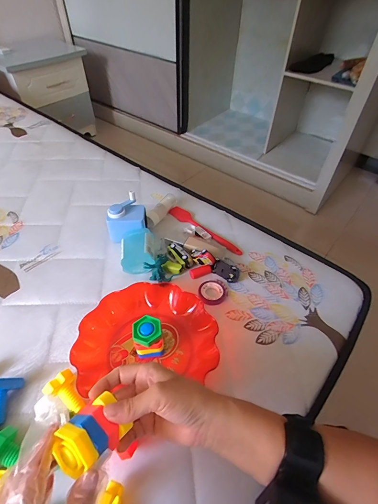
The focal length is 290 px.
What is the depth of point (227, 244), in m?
0.648
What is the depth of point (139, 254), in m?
0.548
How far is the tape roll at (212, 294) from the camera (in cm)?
53.9
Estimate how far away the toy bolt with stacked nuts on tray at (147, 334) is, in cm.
44.9
